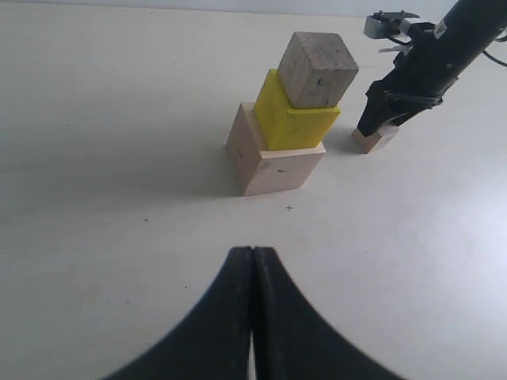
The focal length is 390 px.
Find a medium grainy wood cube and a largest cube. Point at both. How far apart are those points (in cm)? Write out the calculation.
Medium grainy wood cube: pixel (318, 69), depth: about 33.4 cm
Largest cube: pixel (264, 172), depth: about 42.8 cm
Gap across the image: about 9.8 cm
Depth gap = 42.8 - 33.4 = 9.4 cm
Distance = sqrt(gap across the image^2 + depth gap^2) = sqrt(9.8^2 + 9.4^2) = 13.6 cm
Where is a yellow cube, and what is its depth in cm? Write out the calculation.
Pixel: (287, 127)
Edges: (257, 100), (321, 139)
Size in pixels = sqrt((321 - 257)^2 + (139 - 100)^2) = 75 px
True size: about 8.1 cm
Distance = focal length * true size / size in pixels = 390 * 8.1 / 75 = 42.1 cm
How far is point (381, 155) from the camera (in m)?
0.568
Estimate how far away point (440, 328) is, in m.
0.435
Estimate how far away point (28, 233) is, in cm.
37.6
